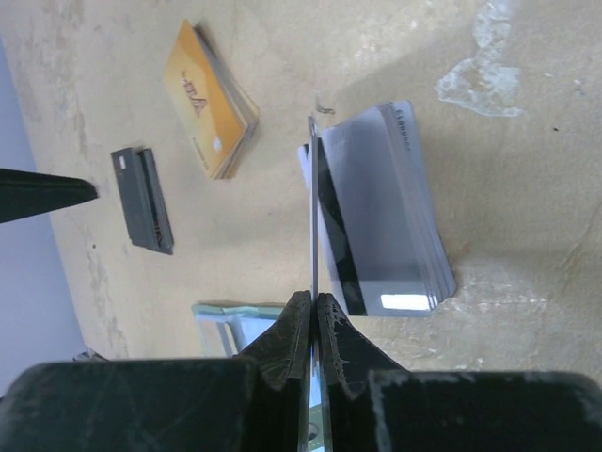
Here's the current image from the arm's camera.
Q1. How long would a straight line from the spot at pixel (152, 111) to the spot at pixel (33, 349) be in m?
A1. 0.63

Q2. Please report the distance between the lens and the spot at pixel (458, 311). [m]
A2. 0.17

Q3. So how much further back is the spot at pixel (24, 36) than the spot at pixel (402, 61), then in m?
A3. 0.41

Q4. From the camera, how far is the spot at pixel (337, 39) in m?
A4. 0.18

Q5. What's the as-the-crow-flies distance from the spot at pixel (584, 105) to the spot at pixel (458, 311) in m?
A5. 0.09

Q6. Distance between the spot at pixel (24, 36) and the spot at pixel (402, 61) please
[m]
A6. 0.61

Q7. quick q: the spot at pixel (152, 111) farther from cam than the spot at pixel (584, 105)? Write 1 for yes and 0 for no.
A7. 1

